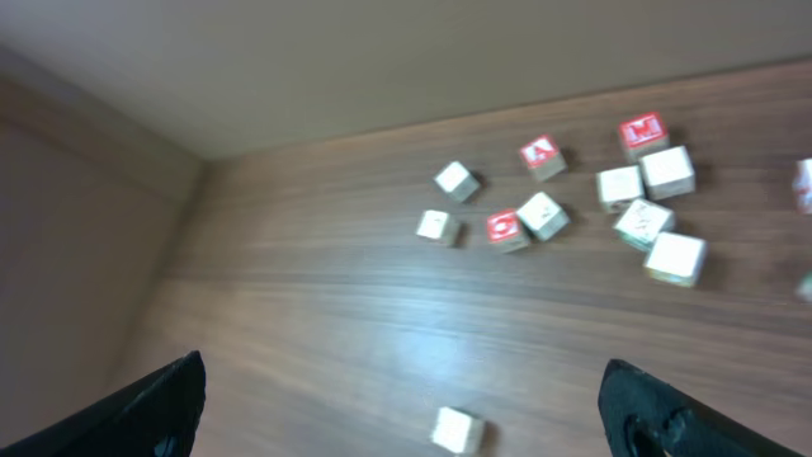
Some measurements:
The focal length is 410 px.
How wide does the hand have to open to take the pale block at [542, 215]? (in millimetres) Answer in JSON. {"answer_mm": 41}
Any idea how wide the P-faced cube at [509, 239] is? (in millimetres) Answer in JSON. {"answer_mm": 34}
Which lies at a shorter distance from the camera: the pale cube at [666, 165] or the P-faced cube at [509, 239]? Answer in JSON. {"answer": "pale cube"}
